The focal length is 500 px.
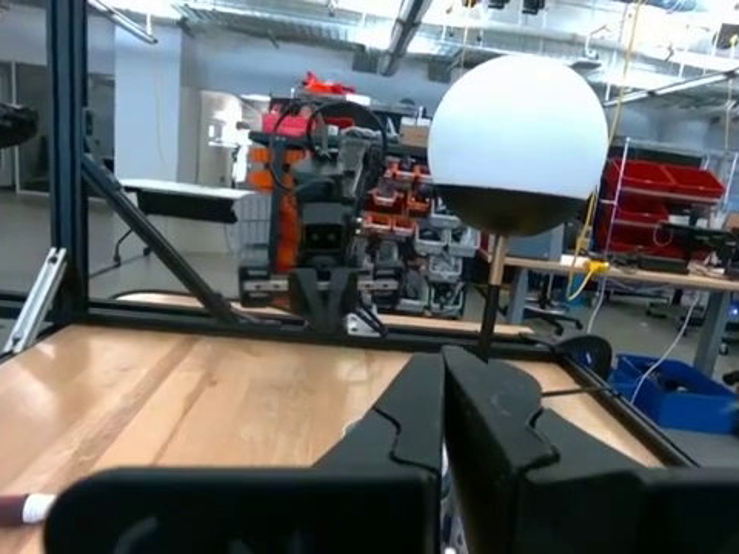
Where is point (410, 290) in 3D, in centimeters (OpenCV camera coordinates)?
(20.1, 6.4, 241.9)

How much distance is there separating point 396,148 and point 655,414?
5.834ft

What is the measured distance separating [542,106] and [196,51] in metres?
5.10

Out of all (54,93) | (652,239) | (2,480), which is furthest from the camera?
(652,239)

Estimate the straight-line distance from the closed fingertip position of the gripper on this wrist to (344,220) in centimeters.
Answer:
45.0

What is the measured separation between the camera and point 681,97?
4.71 meters

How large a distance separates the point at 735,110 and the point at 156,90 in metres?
5.58

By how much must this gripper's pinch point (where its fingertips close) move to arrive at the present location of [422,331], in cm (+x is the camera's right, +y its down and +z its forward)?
(7.0, 6.8, 68.0)

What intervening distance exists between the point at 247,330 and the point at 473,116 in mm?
438

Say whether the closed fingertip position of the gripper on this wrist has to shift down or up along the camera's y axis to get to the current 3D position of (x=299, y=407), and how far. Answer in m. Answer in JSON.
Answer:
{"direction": "down", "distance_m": 0.124}

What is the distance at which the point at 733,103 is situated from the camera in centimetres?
461.0

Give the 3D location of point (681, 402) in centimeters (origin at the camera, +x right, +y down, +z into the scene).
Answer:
(150.7, 60.7, 232.2)

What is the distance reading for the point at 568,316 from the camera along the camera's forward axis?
3.65 m

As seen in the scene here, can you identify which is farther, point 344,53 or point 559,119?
point 344,53

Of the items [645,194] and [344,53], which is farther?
[344,53]

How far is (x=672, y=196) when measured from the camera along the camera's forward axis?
375.8cm

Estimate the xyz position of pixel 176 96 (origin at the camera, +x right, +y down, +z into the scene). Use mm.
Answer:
(-1847, -1733, 4837)

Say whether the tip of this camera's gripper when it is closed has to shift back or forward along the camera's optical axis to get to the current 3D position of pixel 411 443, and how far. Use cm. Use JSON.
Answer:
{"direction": "back", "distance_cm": 4.5}

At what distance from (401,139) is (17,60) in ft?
13.36

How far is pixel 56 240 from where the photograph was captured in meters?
0.69

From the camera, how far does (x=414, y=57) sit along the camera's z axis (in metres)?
4.78

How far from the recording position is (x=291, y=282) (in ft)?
1.78

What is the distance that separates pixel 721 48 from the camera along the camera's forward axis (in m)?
4.24

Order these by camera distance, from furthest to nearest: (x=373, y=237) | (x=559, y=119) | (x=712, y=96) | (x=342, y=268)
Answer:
(x=712, y=96) > (x=373, y=237) > (x=342, y=268) > (x=559, y=119)

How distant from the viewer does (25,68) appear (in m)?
4.48

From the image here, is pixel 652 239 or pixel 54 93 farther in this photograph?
pixel 652 239

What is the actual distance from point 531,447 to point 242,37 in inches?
212.54
